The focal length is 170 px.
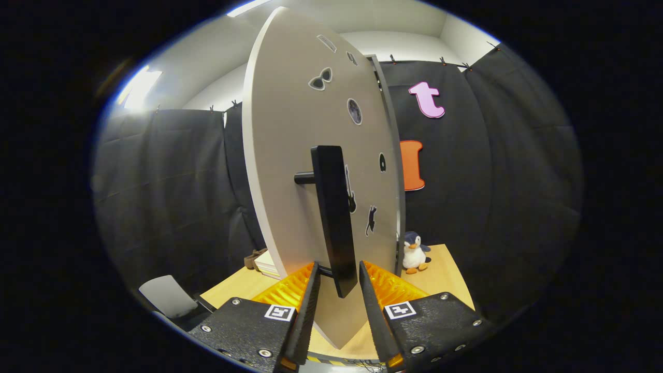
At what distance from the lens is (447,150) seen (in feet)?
2.561

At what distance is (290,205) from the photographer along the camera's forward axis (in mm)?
130

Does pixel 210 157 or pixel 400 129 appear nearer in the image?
pixel 400 129

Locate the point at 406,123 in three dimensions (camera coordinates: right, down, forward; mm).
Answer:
(397, -454, 824)

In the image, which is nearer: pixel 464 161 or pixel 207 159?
pixel 464 161

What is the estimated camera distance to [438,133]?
78.1 centimetres

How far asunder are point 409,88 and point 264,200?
1096mm

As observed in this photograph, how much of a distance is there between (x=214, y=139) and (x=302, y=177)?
61.55 inches

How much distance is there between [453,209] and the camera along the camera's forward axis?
816 millimetres

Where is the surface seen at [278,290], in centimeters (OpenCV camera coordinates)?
(-3.8, 7.3, 8.9)

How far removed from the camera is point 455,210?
0.813m

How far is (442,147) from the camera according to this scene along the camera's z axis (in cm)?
78.8

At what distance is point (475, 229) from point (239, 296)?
1.354 meters

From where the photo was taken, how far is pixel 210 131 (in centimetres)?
111.6

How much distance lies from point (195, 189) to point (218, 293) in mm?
949

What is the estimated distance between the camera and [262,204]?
4.42 inches

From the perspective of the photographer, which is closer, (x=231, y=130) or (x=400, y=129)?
(x=400, y=129)
